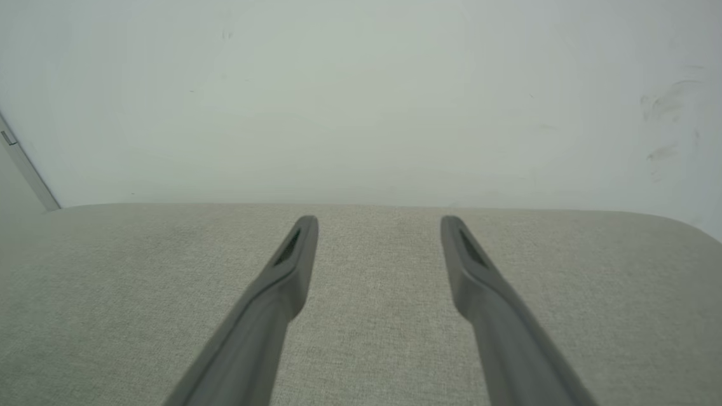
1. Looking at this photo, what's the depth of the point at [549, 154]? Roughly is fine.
approx. 54 centimeters
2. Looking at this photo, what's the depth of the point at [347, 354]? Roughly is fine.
approx. 24 centimeters
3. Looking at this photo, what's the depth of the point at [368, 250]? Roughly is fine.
approx. 36 centimeters
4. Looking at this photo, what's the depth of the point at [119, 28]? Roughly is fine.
approx. 58 centimeters
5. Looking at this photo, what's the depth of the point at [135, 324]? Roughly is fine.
approx. 29 centimeters
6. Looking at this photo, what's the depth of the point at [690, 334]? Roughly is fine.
approx. 23 centimeters
